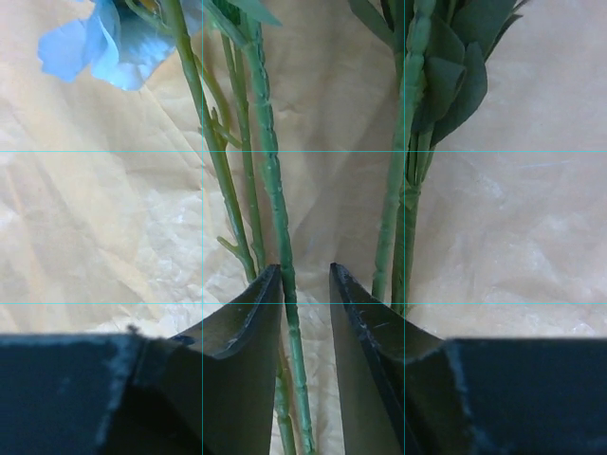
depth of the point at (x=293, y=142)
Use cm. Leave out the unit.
14.2
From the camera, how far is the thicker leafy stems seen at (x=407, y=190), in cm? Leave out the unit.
12.0
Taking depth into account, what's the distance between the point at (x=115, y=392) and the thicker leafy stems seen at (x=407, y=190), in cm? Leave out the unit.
10.5
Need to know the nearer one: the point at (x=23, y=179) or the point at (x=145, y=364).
point at (x=145, y=364)
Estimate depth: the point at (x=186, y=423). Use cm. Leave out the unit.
4.0
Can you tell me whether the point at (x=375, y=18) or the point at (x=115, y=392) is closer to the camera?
point at (x=115, y=392)
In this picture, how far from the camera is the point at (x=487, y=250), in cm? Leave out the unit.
13.3
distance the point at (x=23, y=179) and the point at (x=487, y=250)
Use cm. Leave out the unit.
20.4
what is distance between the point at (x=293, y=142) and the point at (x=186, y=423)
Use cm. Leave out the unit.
11.6
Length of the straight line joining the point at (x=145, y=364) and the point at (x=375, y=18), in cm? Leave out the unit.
11.7
